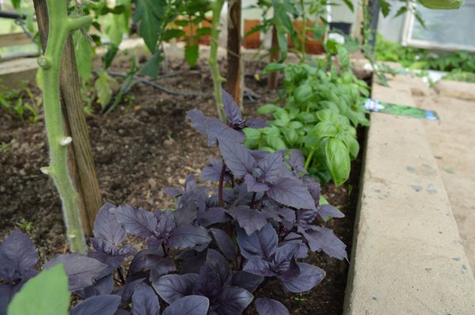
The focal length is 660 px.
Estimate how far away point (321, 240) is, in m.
0.99
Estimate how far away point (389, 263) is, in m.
1.05
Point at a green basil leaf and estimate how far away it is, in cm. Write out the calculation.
Position in the image: (337, 160)
Endpoints: (333, 138), (341, 184)
Size in the image = sqrt((341 - 333)^2 + (184 - 138)^2) = 47 px
Actual size: about 8.4 cm
Depth = focal length * actual size / size in the image = 660 * 8.4 / 47 = 118.0 cm
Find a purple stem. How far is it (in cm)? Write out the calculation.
Position in the image: (221, 186)
Endpoints: (219, 206), (223, 162)
Size in the image = sqrt((223 - 219)^2 + (206 - 162)^2) = 44 px
Actual size: about 6.9 cm
Depth = focal length * actual size / size in the image = 660 * 6.9 / 44 = 103.5 cm
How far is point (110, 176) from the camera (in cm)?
140.3
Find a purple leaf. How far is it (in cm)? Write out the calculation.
Position in the image: (78, 269)
Endpoints: (48, 261), (100, 275)
Size in the image = sqrt((100 - 48)^2 + (275 - 261)^2) = 54 px
Actual size: about 7.0 cm
Depth = focal length * actual size / size in the image = 660 * 7.0 / 54 = 85.6 cm
